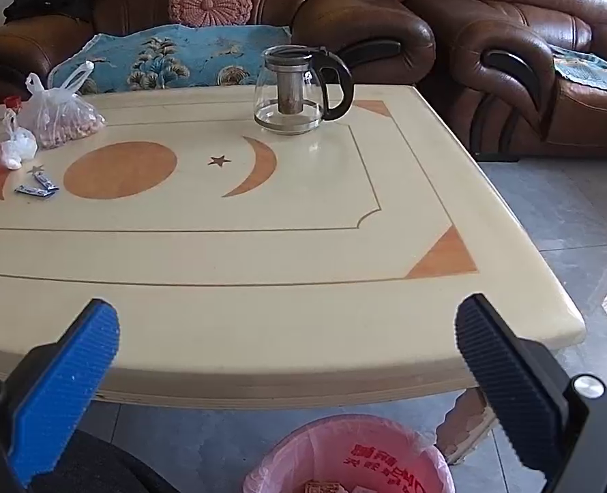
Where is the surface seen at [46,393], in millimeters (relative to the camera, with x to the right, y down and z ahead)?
(-54, 34, 74)

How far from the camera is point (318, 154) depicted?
2.323ft

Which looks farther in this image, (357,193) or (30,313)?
(357,193)

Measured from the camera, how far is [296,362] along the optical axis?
0.401 meters

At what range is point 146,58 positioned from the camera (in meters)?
1.287

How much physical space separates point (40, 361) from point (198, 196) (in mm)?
547

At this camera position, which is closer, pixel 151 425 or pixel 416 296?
pixel 416 296

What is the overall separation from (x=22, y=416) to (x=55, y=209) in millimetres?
605

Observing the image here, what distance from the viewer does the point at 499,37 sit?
1.246 meters

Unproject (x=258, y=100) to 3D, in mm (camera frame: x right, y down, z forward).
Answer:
(-86, -279, 768)

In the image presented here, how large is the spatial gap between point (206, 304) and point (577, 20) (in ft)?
7.726

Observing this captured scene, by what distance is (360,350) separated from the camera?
41.3 cm

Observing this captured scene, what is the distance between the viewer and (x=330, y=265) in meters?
0.505

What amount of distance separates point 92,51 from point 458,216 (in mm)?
1505

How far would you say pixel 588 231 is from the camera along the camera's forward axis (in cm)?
126.5

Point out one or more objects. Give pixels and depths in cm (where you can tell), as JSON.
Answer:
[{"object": "glass teapot", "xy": [301, 92]}, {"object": "cream coffee table", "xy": [257, 238], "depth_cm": 53.7}, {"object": "small white bag", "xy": [18, 150], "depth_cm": 63.9}, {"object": "pink-lined trash bin", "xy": [427, 460], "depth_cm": 49.8}]

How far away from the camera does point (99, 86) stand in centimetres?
126.1

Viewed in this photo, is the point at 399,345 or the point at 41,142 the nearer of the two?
the point at 399,345
